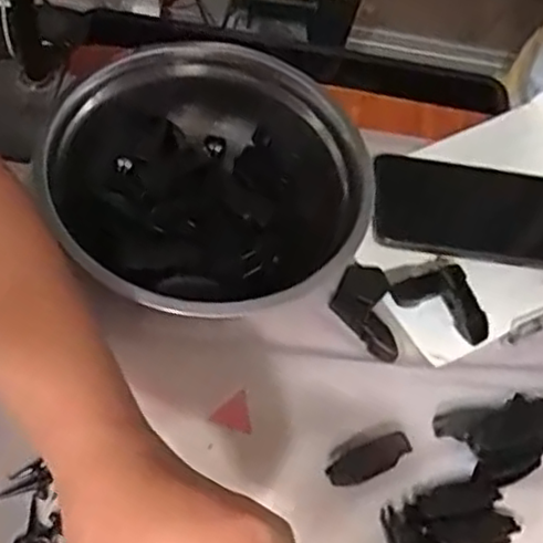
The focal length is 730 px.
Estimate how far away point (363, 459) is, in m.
0.418
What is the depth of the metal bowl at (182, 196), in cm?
48.0
